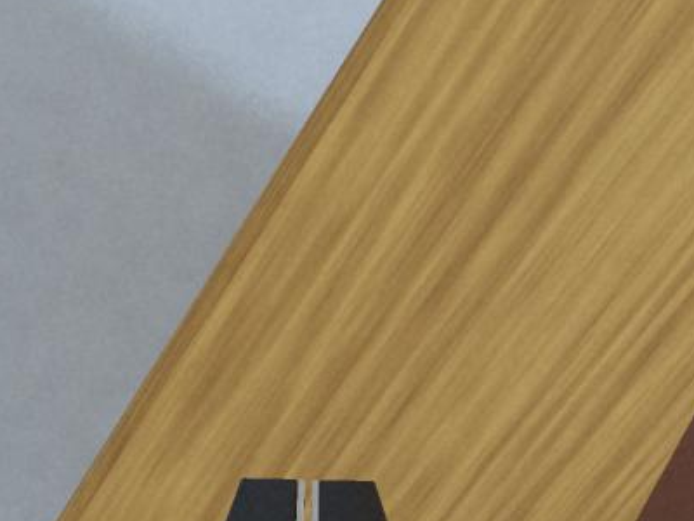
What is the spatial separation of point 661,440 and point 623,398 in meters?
0.016

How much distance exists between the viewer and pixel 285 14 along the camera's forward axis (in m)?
1.009

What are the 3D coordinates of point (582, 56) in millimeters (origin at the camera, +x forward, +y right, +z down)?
(182, 51, -44)

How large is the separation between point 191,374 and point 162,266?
3.070 feet

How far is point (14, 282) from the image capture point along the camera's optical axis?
3.658ft

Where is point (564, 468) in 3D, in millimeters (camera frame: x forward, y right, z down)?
(219, 56, 53)

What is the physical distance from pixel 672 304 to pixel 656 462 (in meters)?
0.044

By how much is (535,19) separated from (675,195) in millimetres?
53

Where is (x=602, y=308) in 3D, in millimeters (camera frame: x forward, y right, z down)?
(204, 61, 11)

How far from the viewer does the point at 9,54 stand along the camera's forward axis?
101.0cm

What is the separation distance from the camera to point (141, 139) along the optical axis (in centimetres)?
105.5

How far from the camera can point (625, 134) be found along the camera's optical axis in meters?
0.189

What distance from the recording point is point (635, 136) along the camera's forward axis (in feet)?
0.620

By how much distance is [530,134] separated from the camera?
0.188 metres

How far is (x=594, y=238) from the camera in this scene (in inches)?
7.76

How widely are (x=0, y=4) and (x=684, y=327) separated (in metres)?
0.983

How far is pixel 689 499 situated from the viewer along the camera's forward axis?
224mm
